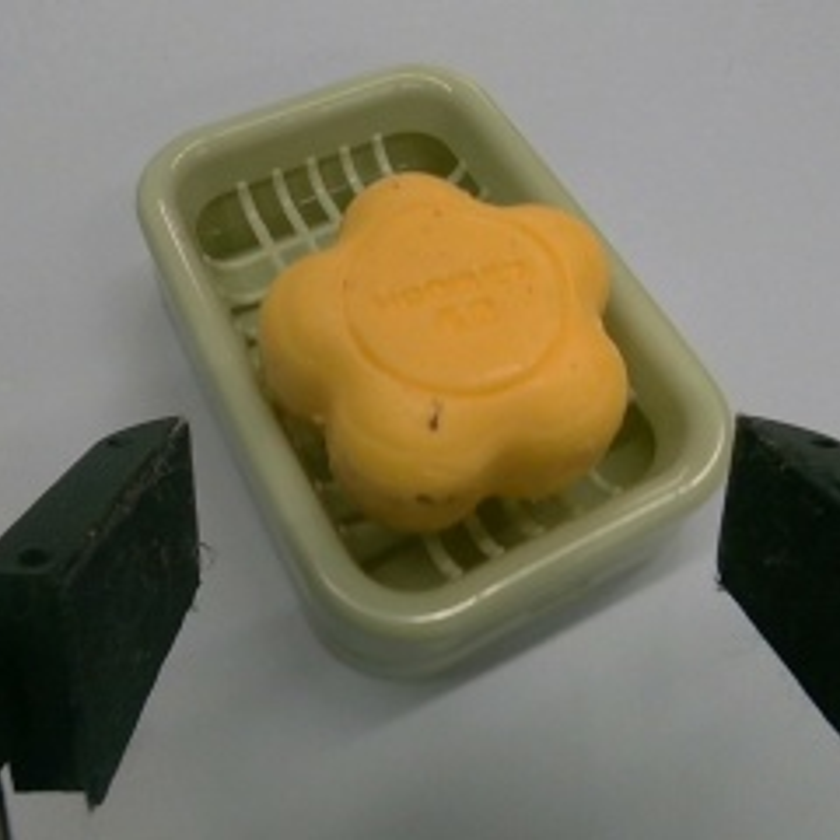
Is the orange flower-shaped soap bar narrow enough for a parallel gripper with a 130 millimeters stroke?

Yes.

What displacement of the orange flower-shaped soap bar at (442, 355), in camera-frame left/right, up/down and forward/back, would make it coincide with the soap dish at (418, 600)? Use mm. Roughly is fine.

Left: 4 millimeters, down: 40 millimeters, back: 4 millimeters.

